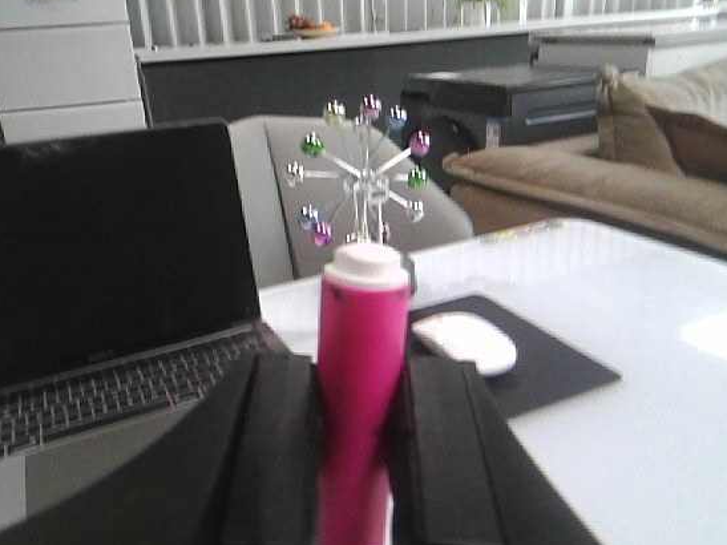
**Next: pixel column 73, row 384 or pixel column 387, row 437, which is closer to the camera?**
pixel column 387, row 437

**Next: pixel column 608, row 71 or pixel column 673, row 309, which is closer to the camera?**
pixel column 673, row 309

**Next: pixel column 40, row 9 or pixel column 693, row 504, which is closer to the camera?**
pixel column 693, row 504

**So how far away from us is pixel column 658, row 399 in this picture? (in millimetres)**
511 mm

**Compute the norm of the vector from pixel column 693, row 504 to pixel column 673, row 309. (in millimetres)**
289 mm

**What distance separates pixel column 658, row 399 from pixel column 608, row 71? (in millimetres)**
1438 mm

